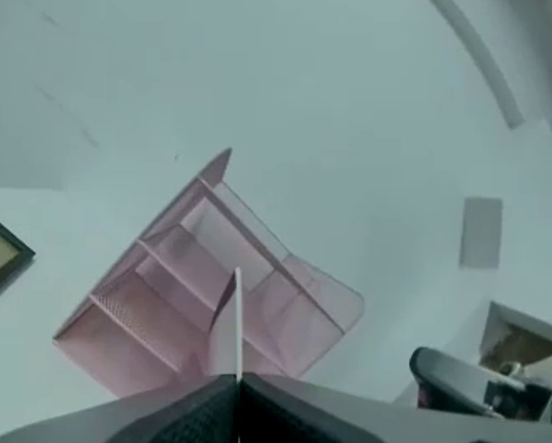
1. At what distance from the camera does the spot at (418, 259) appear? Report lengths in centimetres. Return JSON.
{"value_cm": 74.2}
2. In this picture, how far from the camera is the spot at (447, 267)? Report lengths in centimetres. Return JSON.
{"value_cm": 78.0}
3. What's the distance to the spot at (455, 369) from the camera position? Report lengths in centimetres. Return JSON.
{"value_cm": 17.0}
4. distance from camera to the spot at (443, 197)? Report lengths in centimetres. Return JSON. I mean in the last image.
{"value_cm": 75.9}
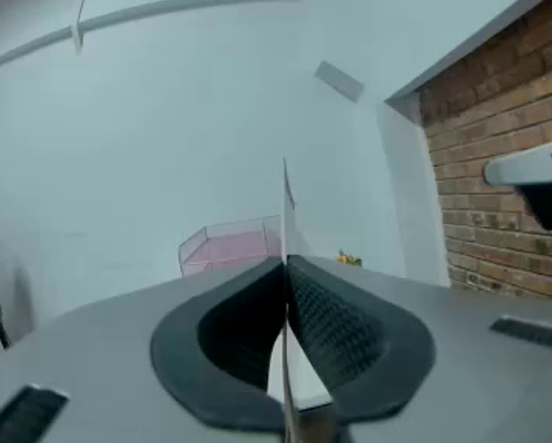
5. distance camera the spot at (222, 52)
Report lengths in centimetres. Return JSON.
{"value_cm": 84.4}
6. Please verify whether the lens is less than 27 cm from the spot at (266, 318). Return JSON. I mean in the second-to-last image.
{"value": false}
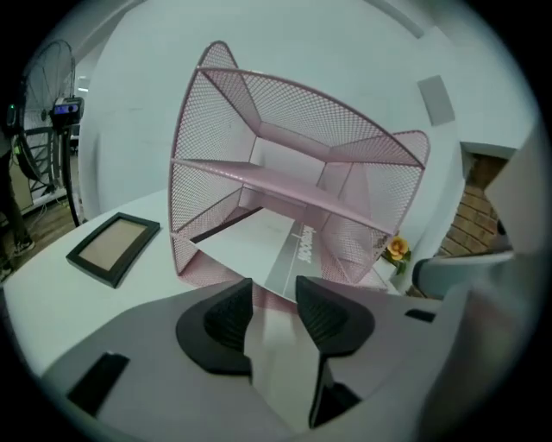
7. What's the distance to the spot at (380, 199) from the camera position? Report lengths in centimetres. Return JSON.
{"value_cm": 13.5}
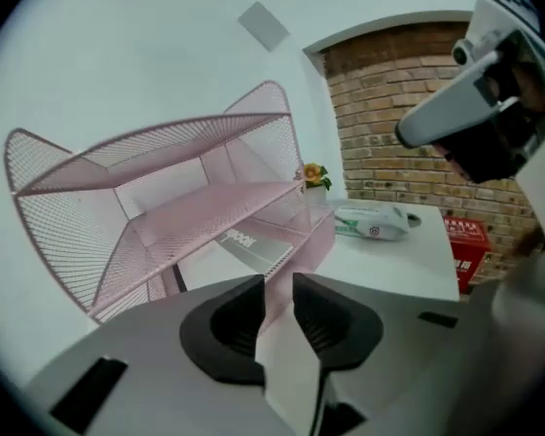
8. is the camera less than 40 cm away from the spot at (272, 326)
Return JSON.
{"value": true}
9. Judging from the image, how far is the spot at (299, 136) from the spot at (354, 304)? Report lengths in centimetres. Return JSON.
{"value_cm": 71.4}
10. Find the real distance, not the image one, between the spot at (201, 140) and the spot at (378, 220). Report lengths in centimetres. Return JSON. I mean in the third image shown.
{"value_cm": 22.1}
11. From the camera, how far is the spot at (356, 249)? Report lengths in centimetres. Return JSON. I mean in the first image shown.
{"value_cm": 67.9}
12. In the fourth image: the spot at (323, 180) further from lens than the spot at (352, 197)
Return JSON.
{"value": false}
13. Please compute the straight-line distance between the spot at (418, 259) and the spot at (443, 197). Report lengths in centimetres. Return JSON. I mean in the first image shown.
{"value_cm": 21.6}
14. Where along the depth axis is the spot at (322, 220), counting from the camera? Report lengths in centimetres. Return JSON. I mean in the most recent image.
{"value_cm": 22.6}
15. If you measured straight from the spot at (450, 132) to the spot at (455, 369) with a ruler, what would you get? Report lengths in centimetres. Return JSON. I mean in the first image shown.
{"value_cm": 83.7}
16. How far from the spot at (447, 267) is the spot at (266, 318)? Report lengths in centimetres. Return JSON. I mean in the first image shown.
{"value_cm": 70.1}
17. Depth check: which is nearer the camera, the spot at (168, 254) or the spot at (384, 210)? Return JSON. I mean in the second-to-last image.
{"value": "spot at (384, 210)"}
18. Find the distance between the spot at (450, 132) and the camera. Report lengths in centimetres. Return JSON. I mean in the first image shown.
{"value_cm": 76.0}
